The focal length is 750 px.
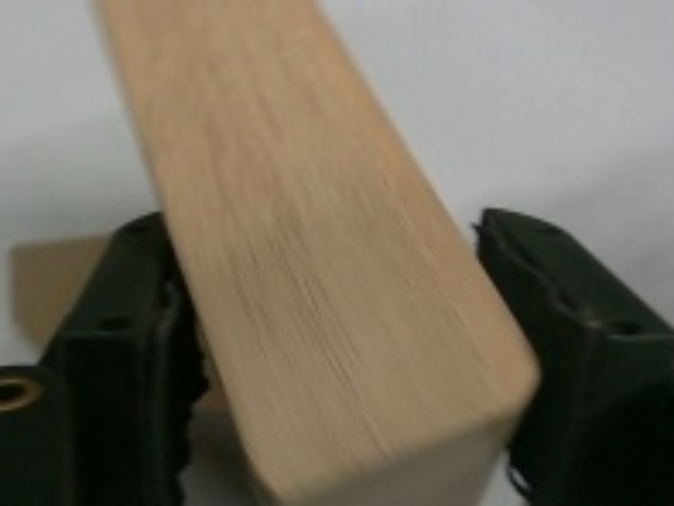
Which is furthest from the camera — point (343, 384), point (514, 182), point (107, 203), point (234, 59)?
point (514, 182)

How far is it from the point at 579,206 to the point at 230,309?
0.222 metres

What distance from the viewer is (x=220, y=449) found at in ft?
0.606

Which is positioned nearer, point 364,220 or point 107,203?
point 364,220

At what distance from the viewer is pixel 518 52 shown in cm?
33.4

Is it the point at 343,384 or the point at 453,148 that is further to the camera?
the point at 453,148

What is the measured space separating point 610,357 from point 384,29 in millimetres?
266

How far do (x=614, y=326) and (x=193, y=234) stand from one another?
0.153ft

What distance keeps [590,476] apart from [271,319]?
0.038m

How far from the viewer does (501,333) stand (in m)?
0.082

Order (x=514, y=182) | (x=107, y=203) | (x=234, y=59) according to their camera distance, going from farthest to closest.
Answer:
(x=514, y=182) → (x=107, y=203) → (x=234, y=59)

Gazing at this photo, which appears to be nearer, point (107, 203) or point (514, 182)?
point (107, 203)

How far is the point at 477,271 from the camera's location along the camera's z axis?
0.086 m

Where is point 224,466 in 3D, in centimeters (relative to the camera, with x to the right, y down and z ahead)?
(-2.8, 5.3, 18.2)

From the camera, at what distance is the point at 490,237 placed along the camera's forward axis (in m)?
0.103

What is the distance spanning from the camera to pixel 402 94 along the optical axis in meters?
0.295

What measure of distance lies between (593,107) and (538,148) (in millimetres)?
45

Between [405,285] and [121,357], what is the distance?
0.032 meters

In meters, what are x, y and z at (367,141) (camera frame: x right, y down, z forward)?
(0.004, -0.014, 0.096)

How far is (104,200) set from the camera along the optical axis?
22.5 centimetres

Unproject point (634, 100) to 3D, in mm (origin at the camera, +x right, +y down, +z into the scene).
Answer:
(127, -66, 332)

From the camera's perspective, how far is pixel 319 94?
10.0 centimetres

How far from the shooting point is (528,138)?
0.296 metres
